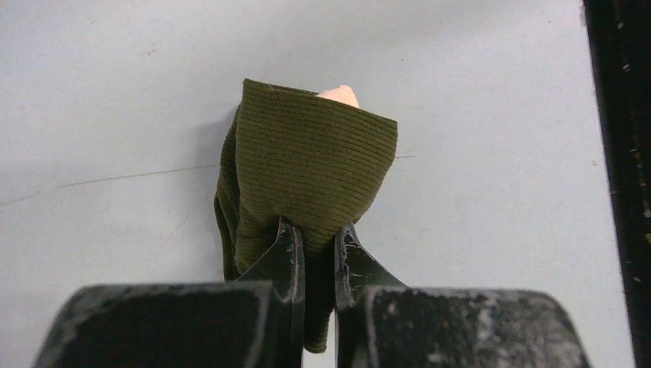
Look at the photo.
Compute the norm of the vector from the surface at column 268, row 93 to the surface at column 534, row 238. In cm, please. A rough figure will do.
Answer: 14 cm
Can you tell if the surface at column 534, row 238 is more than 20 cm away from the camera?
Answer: nope
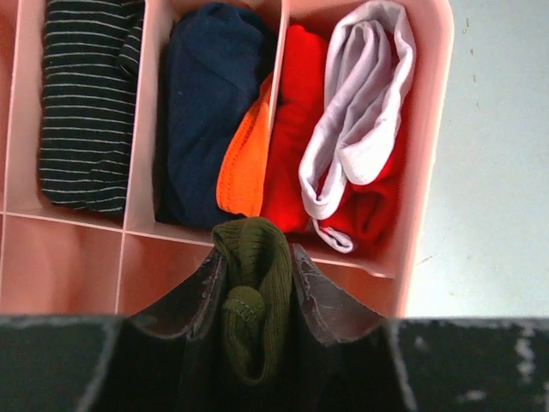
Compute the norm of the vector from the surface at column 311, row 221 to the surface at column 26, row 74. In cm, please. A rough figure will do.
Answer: 15 cm
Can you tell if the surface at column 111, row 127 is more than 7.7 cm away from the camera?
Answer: yep
